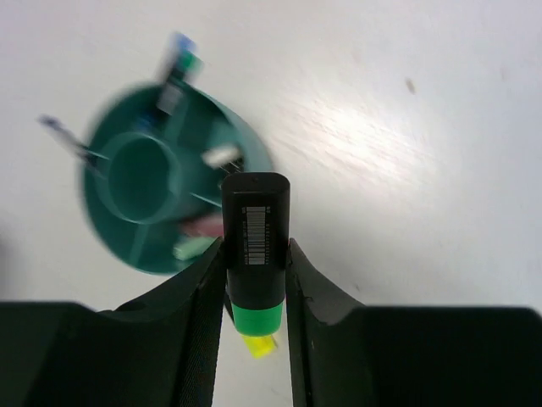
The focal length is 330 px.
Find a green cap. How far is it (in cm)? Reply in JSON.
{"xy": [252, 322], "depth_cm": 15.5}
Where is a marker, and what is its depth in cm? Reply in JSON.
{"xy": [255, 197], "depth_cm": 11.5}
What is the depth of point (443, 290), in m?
0.298
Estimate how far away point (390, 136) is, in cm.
30.2
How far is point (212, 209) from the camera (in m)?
0.274
